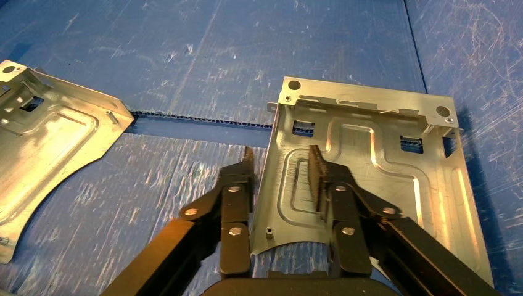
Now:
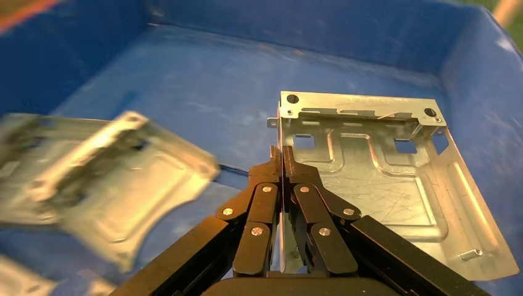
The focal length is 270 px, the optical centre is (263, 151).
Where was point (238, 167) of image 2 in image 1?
[158, 111]
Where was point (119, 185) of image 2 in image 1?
[0, 155]
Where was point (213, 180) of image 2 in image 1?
[126, 131]
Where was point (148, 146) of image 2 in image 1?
[43, 103]
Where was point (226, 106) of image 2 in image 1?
[144, 46]
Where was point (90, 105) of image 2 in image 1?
out of view
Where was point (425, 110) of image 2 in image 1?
moved
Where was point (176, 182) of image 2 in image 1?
[77, 141]
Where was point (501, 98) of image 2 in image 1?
out of view
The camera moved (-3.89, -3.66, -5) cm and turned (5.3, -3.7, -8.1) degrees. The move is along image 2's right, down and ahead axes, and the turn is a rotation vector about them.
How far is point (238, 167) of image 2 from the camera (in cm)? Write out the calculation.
Same point in image 1: (158, 111)
Lens distortion: small
With the camera's turn undone = (158, 111) rotated by (-5.3, 3.7, 8.1) degrees = (183, 124)
Shift in x = 183 − 238 = -55 px
Pixels from centre = 183 − 263 = -80 px
Depth = (focal length × move right − pixels from centre × move ahead) ÷ shift = (270 × (-3.89) − (-80) × (-5)) ÷ (-55) = (-1050.3 − 400) ÷ (-55) = -1450.3 ÷ (-55) = 26.4 cm
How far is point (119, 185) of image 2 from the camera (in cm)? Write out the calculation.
Same point in image 1: (0, 155)
Lens distortion: small
With the camera's turn undone = (0, 155) rotated by (-5.3, 3.7, 8.1) degrees = (32, 145)
Shift in x = 32 − 119 = -87 px
Pixels from centre = 32 − 263 = -231 px
Depth = (focal length × move right − pixels from centre × move ahead) ÷ shift = (270 × (-3.89) − (-231) × (-5)) ÷ (-87) = (-1050.3 − 1155) ÷ (-87) = -2205.3 ÷ (-87) = 25.3 cm
